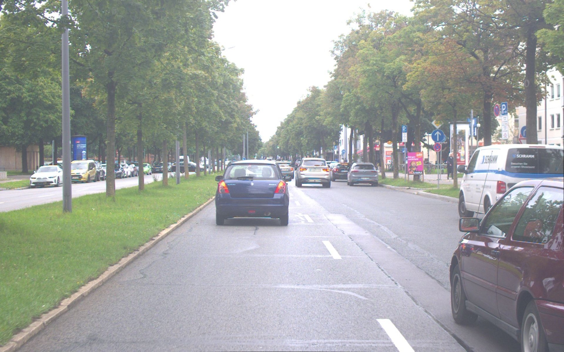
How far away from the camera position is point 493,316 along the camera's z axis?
8.12 metres

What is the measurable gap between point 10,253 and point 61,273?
270 cm

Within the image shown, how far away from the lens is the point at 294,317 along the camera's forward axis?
9.84 m

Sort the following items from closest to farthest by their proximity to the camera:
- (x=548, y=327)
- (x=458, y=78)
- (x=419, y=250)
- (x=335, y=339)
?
(x=548, y=327)
(x=335, y=339)
(x=419, y=250)
(x=458, y=78)

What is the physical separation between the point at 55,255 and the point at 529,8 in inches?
810

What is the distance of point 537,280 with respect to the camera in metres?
6.80

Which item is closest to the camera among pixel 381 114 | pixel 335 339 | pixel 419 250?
pixel 335 339

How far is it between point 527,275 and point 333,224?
17152mm

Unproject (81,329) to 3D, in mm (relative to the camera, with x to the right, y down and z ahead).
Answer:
(-1741, 1370, 8807)

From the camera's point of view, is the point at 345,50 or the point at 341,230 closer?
the point at 341,230

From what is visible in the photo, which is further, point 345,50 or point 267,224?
point 345,50

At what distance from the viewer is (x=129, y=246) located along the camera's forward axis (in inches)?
590

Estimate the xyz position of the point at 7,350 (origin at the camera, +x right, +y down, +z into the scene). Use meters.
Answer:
(-2.02, 1.31, 7.45)

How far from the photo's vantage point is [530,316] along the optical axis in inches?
276

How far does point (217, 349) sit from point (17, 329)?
5.24 ft

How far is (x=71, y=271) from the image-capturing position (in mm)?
11555

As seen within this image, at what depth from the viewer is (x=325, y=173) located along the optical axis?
55078mm

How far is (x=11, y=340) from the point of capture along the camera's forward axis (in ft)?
25.0

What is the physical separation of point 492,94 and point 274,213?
1877 centimetres

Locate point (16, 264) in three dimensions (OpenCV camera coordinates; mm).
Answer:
(-3204, 1112, 12212)

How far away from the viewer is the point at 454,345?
8372 millimetres

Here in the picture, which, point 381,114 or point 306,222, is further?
point 381,114

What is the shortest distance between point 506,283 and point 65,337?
3.69 m
